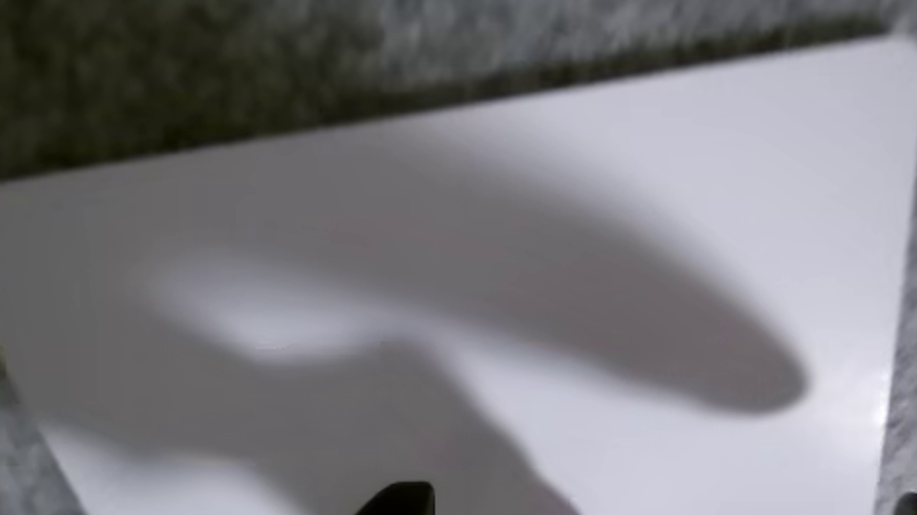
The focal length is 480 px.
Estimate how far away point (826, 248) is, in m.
0.10
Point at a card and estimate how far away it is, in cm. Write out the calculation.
Pixel: (469, 291)
Edge pixels: (45, 440), (897, 297)
Size in the image = √((897 - 45)² + (440 - 297)²) = 864 px
Real size ≈ 18.5 cm
Distance = focal length · real size / size in the image = 480 · 18.5 / 864 = 10.3 cm
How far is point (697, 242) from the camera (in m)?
0.09
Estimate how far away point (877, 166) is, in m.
0.09
